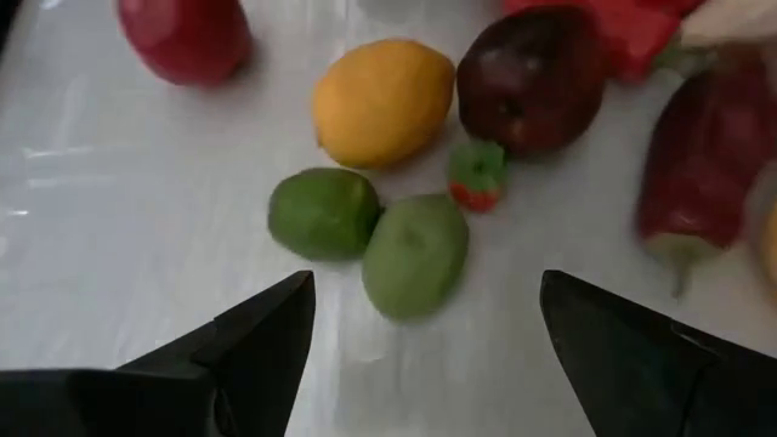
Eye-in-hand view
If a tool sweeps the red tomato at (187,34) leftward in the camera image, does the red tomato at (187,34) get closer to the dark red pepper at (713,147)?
no
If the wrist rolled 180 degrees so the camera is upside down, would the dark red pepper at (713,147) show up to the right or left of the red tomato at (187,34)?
left
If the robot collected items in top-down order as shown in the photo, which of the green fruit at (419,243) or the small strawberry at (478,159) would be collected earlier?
the small strawberry
